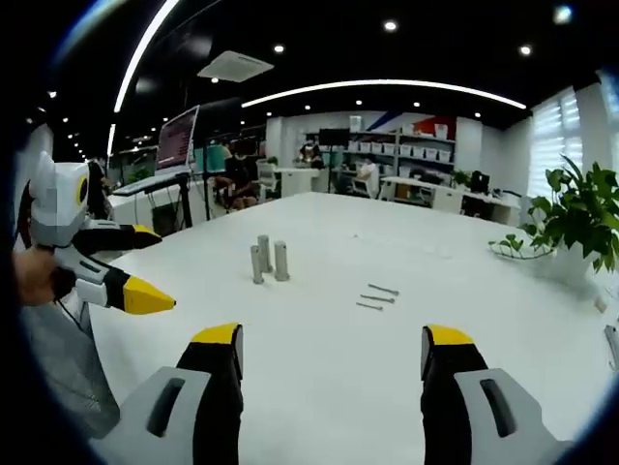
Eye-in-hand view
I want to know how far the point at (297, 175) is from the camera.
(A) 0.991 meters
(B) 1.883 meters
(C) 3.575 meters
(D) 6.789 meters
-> (C) 3.575 meters
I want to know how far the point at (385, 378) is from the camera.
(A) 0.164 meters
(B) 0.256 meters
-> (A) 0.164 meters
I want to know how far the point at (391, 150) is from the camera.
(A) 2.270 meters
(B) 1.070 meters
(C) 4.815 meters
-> (C) 4.815 meters
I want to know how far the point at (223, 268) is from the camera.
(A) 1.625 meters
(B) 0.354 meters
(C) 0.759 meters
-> (B) 0.354 meters
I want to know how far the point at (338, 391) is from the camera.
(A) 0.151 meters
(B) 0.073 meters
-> (A) 0.151 meters
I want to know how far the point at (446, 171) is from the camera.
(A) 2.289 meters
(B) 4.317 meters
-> (B) 4.317 meters
